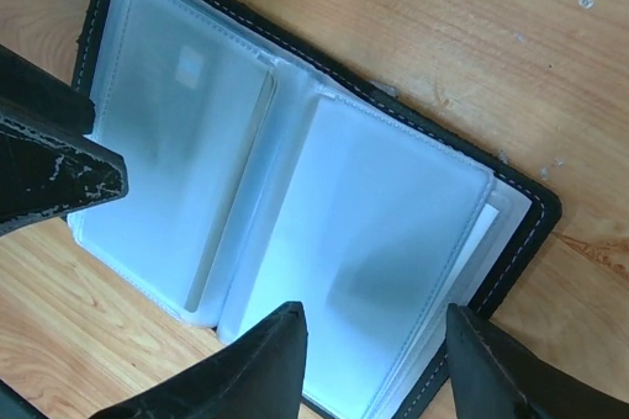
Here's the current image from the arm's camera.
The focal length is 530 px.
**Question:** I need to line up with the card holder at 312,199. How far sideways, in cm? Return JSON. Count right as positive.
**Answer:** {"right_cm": -1.4}

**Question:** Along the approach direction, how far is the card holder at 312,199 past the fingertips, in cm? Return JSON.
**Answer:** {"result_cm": 2.6}

